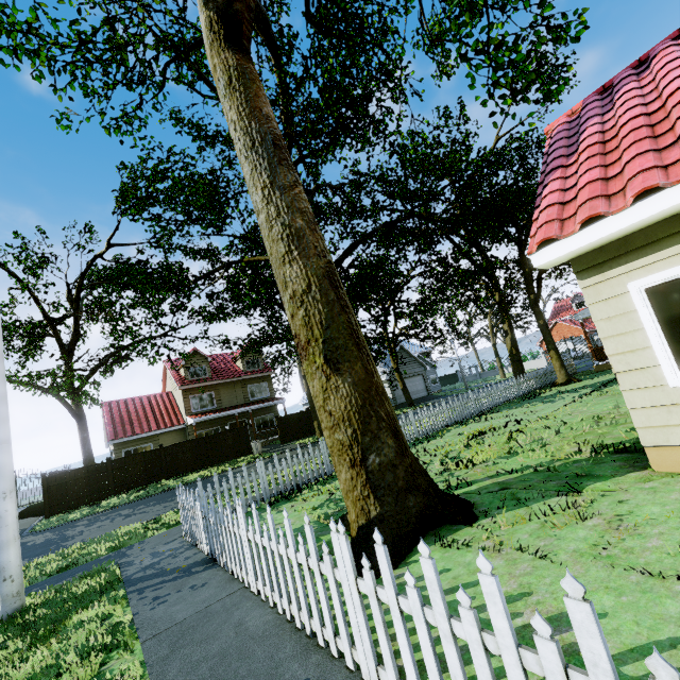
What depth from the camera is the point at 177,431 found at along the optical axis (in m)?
27.7

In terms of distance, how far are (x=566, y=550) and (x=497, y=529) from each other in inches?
33.7

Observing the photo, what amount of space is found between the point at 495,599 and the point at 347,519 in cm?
398

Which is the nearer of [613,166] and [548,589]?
[548,589]

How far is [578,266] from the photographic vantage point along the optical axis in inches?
193

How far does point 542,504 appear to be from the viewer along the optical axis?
174 inches

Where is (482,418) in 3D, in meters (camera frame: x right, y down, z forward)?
(5.60, 3.06, 13.32)

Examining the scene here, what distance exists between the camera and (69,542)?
35.2 feet

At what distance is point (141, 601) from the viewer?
481cm

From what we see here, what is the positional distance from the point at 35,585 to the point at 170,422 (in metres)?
21.8

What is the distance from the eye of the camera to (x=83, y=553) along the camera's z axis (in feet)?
28.2

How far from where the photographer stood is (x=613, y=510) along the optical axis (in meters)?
3.81

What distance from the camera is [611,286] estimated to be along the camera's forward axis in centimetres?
462

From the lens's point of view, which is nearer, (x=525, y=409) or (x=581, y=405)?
(x=581, y=405)

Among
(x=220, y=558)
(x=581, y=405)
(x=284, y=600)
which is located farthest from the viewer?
(x=581, y=405)

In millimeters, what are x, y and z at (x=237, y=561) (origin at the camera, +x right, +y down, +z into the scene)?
(-1414, 3054, 4688)

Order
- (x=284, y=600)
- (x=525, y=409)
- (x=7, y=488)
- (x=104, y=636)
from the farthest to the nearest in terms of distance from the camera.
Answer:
(x=525, y=409), (x=7, y=488), (x=104, y=636), (x=284, y=600)

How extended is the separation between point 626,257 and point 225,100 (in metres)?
7.06

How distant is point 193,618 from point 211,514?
5.43 feet

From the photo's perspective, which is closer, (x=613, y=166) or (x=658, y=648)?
(x=658, y=648)

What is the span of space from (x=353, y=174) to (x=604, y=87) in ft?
62.6

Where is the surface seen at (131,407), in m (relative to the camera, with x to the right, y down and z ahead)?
(-17.19, 5.56, 28.00)

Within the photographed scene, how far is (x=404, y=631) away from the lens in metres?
2.14
